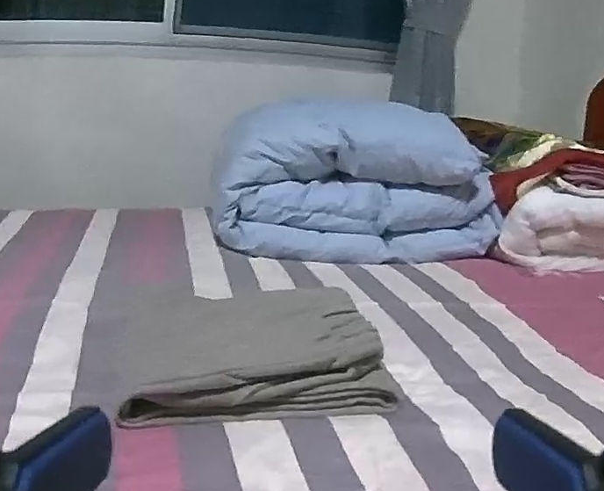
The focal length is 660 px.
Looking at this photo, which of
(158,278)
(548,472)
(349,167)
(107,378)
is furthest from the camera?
(349,167)

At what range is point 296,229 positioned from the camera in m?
1.156

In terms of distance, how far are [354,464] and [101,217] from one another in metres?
1.010

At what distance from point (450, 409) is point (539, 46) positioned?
1774mm

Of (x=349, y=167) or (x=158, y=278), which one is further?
(x=349, y=167)

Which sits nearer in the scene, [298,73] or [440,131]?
[440,131]

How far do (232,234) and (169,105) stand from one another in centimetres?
91.7

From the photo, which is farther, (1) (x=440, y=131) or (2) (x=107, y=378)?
(1) (x=440, y=131)

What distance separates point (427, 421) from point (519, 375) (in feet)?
0.605

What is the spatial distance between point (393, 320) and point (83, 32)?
144.5 centimetres

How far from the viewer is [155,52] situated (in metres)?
1.895

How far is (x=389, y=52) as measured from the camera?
2.122 m

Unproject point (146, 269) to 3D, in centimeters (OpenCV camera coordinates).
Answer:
(-24.9, 3.7, 102.7)

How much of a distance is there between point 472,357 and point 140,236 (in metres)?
0.716

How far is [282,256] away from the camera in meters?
1.141

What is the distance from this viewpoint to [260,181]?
1145 millimetres

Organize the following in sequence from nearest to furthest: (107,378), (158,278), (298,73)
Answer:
(107,378) → (158,278) → (298,73)

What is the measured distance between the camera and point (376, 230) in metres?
1.194

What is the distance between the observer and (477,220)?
1.248 metres

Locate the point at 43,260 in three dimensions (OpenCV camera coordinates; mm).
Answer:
(-433, 23, 1038)

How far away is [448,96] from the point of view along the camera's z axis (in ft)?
6.758

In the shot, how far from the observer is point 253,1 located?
1982 millimetres

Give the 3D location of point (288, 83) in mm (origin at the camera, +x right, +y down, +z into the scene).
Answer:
(-44, -510, 2027)
